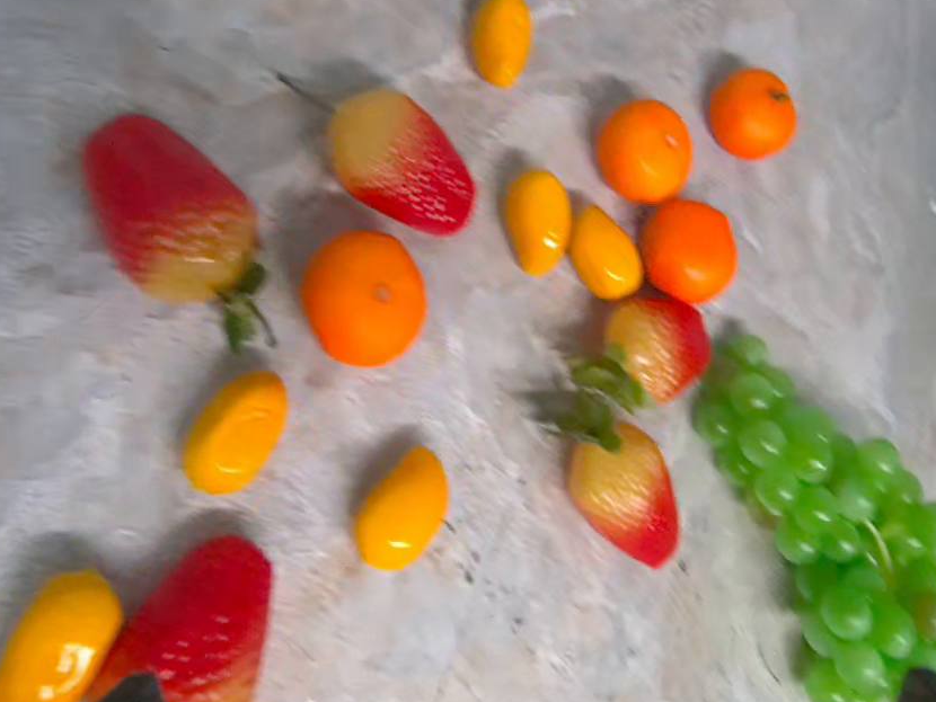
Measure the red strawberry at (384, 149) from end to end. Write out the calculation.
True span ≈ 5.9 cm
Endpoints: (340, 105), (462, 226)
Span in the image = √((462 − 340)² + (226 − 105)²) = 172 px
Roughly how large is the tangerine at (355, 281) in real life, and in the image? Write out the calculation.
True span ≈ 4.3 cm
Endpoints: (333, 237), (394, 359)
Span in the image = √((394 − 333)² + (359 − 237)²) = 136 px
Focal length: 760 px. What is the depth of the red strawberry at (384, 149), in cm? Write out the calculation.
Distance from the camera = focal length × true span / span in the image = 760 × 5.9 / 172 = 26.1 cm
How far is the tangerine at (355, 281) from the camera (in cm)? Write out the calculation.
Distance from the camera = focal length × true span / span in the image = 760 × 4.3 / 136 = 24.0 cm
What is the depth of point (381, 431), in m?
0.271
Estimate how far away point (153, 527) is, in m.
0.231
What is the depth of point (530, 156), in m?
0.325
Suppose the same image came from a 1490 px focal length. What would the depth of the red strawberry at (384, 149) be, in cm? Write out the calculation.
Distance from the camera = focal length × true span / span in the image = 1490 × 5.9 / 172 = 51.1 cm
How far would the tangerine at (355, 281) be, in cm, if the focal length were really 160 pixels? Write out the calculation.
Distance from the camera = focal length × true span / span in the image = 160 × 4.3 / 136 = 5.1 cm
